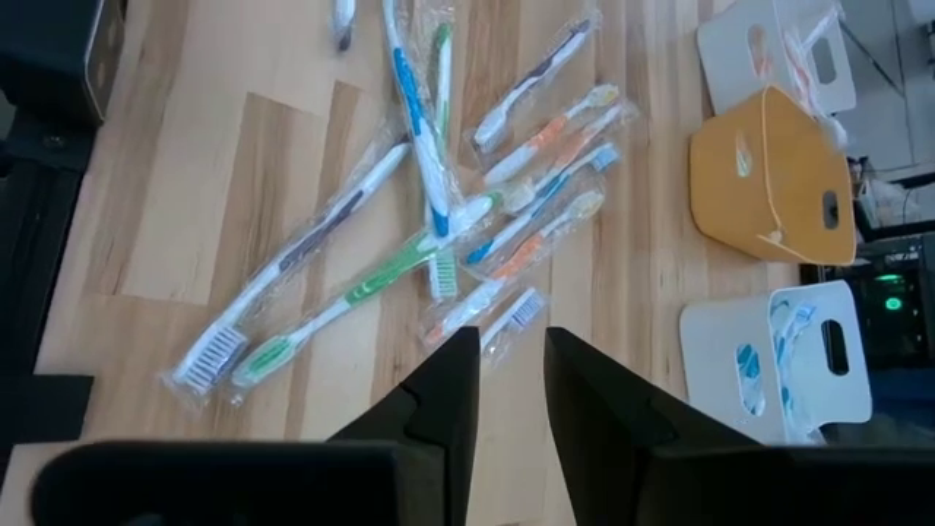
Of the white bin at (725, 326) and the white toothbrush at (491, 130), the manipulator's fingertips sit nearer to the white toothbrush.
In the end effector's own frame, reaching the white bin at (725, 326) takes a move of 20.7 cm to the right, 13.4 cm down and 26.1 cm forward.
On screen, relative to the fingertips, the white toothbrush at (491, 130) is higher.
